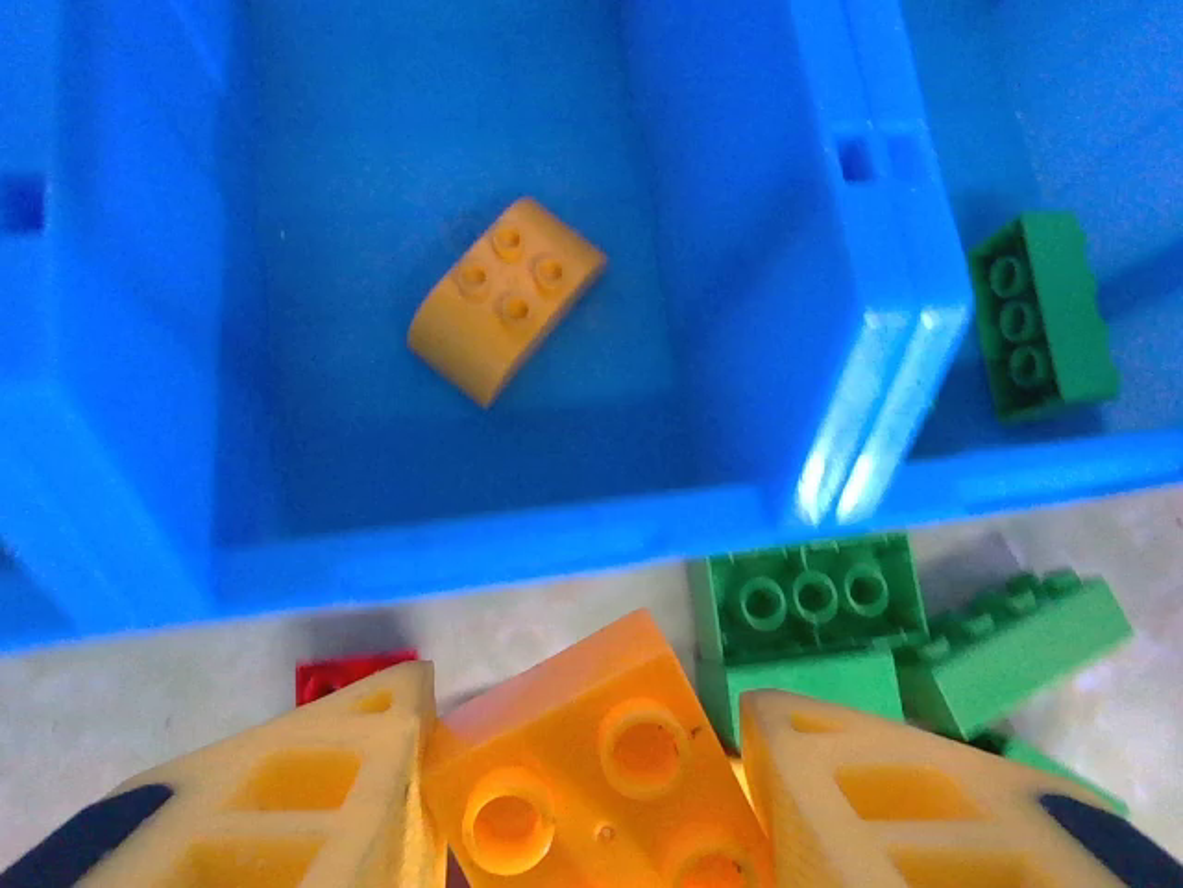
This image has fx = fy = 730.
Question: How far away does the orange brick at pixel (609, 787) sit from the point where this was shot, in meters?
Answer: 0.080 meters

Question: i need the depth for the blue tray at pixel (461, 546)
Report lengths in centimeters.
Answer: 16.4 centimeters

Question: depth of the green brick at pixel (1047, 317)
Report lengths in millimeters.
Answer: 225 millimeters

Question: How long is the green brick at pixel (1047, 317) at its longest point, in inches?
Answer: 2.5 inches

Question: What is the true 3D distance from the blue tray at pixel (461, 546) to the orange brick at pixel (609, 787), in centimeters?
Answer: 9.1 centimeters

